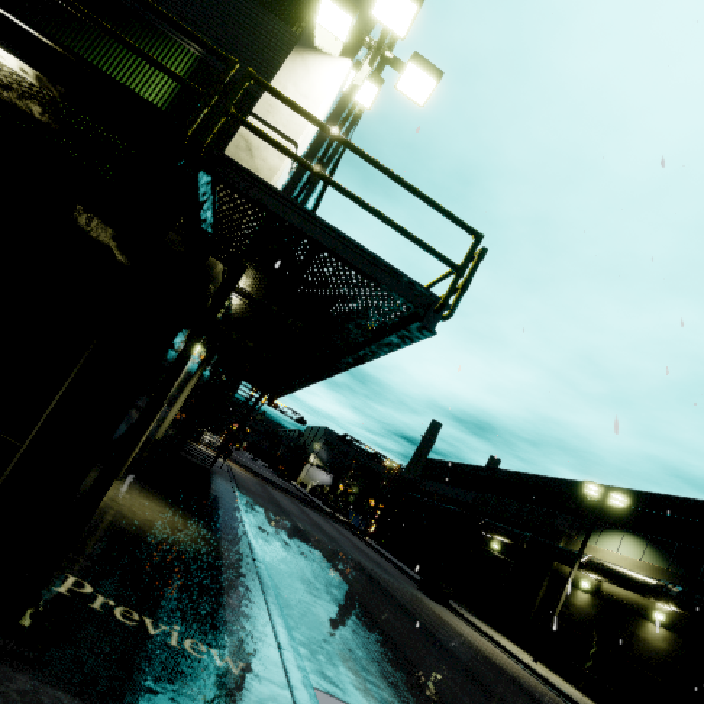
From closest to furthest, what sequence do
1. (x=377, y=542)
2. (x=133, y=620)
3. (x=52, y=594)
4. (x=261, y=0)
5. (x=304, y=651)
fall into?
1. (x=52, y=594)
2. (x=133, y=620)
3. (x=304, y=651)
4. (x=261, y=0)
5. (x=377, y=542)

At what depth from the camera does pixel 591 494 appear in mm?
29222

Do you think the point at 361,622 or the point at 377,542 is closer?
the point at 361,622

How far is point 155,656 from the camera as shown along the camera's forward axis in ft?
15.8

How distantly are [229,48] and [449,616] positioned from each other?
1072 inches

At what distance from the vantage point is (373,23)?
30.0 ft

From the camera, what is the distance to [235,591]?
847 cm

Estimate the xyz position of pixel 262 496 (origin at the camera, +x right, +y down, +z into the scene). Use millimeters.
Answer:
(-6759, 10913, 33514)

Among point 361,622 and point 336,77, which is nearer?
point 336,77

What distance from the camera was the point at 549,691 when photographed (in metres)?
19.1

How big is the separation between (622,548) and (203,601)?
26.3 meters

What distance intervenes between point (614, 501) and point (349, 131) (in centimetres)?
2375

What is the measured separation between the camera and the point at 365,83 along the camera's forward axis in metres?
9.48

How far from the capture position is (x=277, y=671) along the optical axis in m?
6.17

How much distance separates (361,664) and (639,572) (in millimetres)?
19635

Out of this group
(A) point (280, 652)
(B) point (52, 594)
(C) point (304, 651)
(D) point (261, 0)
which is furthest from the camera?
(D) point (261, 0)

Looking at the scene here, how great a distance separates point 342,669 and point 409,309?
7.11 meters

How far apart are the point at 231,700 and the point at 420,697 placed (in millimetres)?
6312

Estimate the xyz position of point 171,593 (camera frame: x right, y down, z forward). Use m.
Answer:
(-2.83, 3.79, 6.76)

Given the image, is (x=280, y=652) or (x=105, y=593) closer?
(x=105, y=593)

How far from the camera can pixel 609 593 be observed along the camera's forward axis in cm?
2463

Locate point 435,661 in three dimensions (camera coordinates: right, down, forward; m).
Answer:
(2.43, 9.18, 13.15)

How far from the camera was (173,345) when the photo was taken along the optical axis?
24.3 feet
